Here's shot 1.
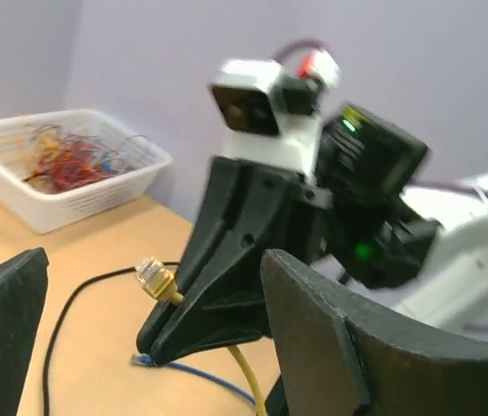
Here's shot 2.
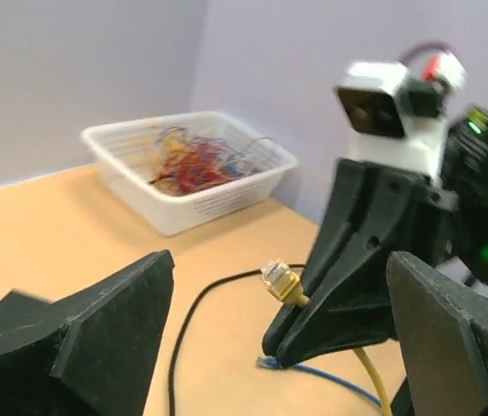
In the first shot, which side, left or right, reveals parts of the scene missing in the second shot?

Right.

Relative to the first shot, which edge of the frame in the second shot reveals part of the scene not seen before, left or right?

Left.

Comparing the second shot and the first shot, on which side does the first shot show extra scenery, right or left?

Right.

